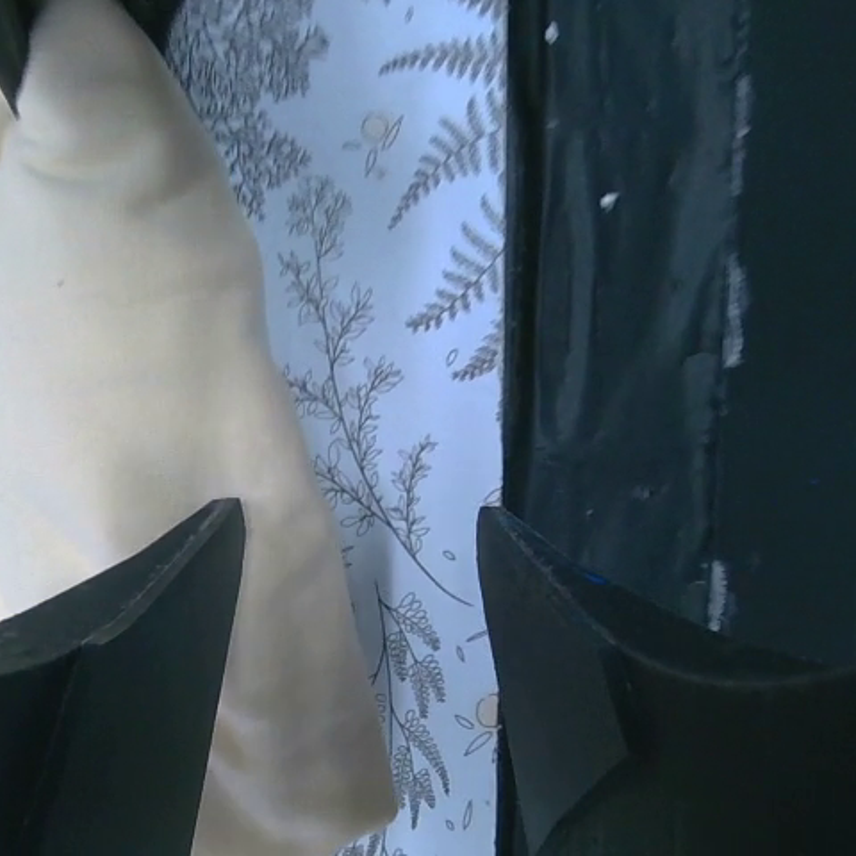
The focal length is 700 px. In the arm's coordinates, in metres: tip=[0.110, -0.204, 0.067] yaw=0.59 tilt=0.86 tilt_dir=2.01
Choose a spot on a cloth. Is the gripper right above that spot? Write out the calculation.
Cloth: pixel (43, 375)
Spot straight below the gripper: (329, 492)
Offset right in the image ≈ -0.064 m
Offset up in the image ≈ 0.030 m
Image right, in the arm's axes = (cos(yaw), sin(yaw)) = (cos(0.59), sin(0.59)) = (0.831, 0.556)
Image up, in the arm's axes = (-sin(yaw), cos(yaw)) = (-0.556, 0.831)
Move = offset right × image right + offset up × image up = -0.064 × (0.831, 0.556) + 0.030 × (-0.556, 0.831) = (-0.070, -0.011) m
Goal = tip + move = (0.110, -0.204) + (-0.070, -0.011) = (0.040, -0.215) m
Distance to move = √((-0.070)² + (-0.011)²) = 0.071 m
Lined up (within 0.02 m)? 0.071 ≥ 0.02, so no
